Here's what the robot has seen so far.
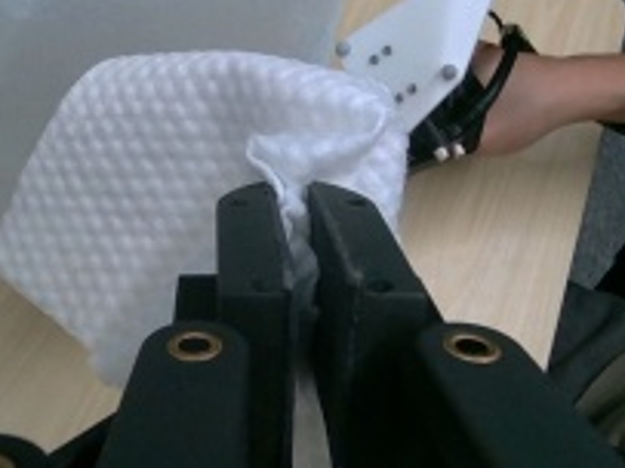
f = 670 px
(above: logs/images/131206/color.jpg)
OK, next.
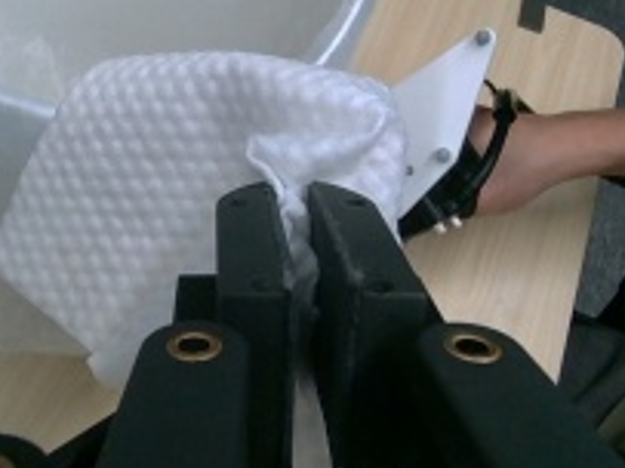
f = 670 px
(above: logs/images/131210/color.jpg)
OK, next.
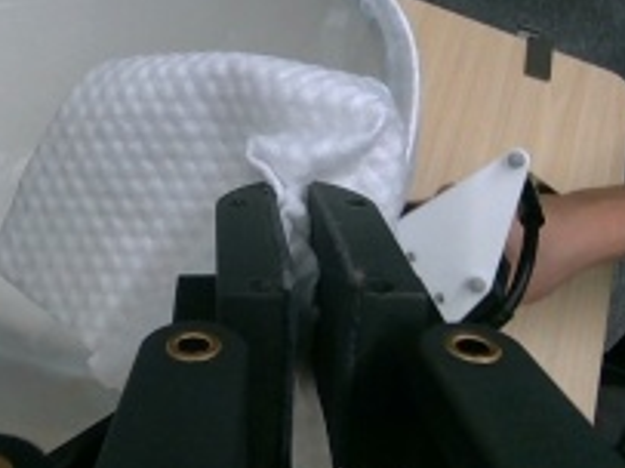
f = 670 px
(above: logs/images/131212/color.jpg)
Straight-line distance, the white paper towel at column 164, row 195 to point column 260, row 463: 78 millimeters.
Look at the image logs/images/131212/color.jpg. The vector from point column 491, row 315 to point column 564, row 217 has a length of 116 millimeters.
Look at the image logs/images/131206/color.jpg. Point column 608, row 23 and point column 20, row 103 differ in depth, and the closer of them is point column 20, row 103.
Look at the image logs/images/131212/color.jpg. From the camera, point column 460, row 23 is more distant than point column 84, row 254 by 426 millimeters.
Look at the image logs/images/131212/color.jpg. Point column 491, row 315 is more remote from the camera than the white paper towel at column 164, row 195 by 165 millimeters.
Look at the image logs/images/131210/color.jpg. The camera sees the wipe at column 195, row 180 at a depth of 146 millimeters.
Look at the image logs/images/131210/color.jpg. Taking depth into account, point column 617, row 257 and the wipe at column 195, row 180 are 1281 millimeters apart.
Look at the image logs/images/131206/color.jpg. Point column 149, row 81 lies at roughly 148 millimeters from the camera.
